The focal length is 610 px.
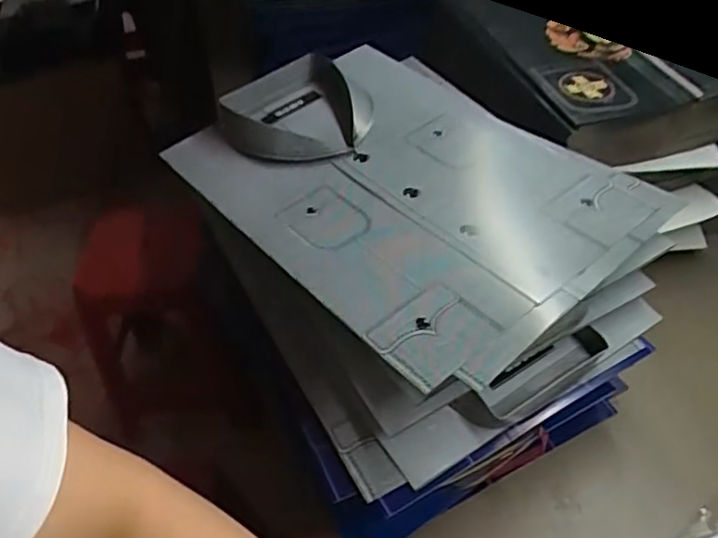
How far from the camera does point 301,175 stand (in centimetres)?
58.0

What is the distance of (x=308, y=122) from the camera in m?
0.660

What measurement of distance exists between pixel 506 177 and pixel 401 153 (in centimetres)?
10.5

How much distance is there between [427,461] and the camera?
18.16 inches

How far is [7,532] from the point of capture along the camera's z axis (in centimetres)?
24.1

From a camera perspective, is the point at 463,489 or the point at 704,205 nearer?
the point at 463,489

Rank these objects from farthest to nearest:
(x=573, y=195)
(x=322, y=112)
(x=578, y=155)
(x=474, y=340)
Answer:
(x=322, y=112) > (x=578, y=155) > (x=573, y=195) > (x=474, y=340)

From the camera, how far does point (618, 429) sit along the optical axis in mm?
598

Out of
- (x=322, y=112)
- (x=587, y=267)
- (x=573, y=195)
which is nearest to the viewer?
(x=587, y=267)

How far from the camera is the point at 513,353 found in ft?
1.364

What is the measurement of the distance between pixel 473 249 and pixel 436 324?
7.9cm

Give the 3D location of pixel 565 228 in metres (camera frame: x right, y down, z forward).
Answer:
(0.173, -0.034, 0.508)

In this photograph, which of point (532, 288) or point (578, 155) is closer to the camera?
point (532, 288)

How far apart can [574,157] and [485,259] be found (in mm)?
185

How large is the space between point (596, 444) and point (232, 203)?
0.424 metres

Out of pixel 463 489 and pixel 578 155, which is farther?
pixel 578 155

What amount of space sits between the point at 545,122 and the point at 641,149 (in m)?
0.116

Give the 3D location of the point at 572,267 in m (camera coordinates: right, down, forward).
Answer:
(0.167, -0.001, 0.473)

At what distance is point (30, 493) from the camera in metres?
0.247

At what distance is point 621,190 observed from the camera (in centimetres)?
54.1

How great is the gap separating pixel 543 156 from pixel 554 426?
249 mm

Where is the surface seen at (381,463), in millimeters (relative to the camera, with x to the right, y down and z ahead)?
(18, 150, 466)

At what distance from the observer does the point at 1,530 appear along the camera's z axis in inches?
9.42
